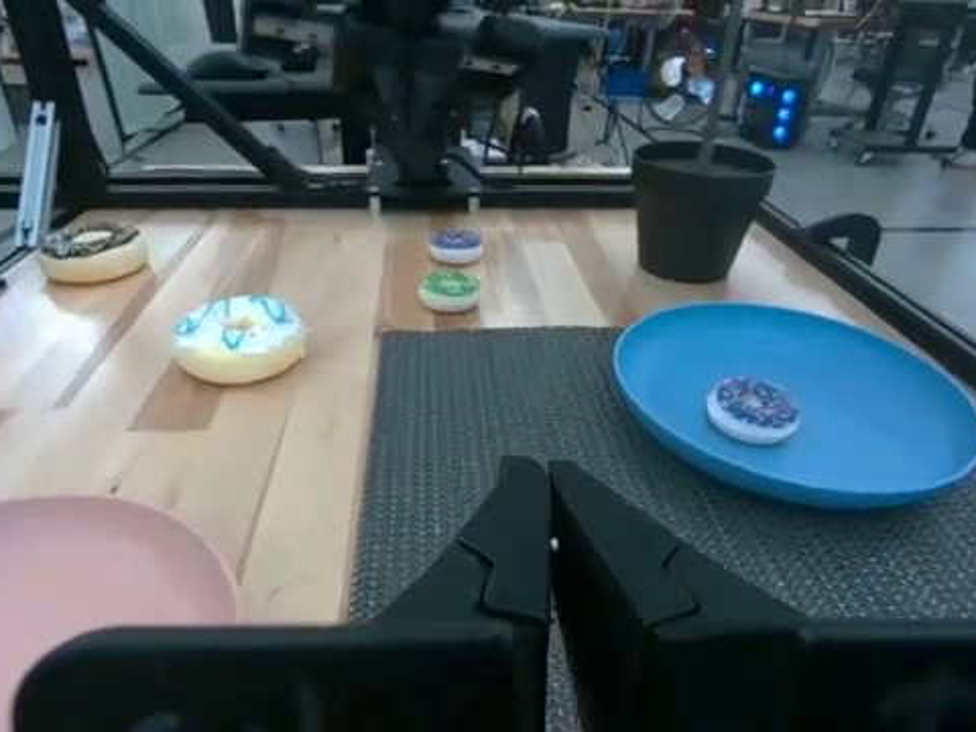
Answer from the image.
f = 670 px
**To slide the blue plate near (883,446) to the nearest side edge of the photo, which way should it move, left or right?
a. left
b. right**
b

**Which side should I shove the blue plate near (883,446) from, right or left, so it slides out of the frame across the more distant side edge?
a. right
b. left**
a

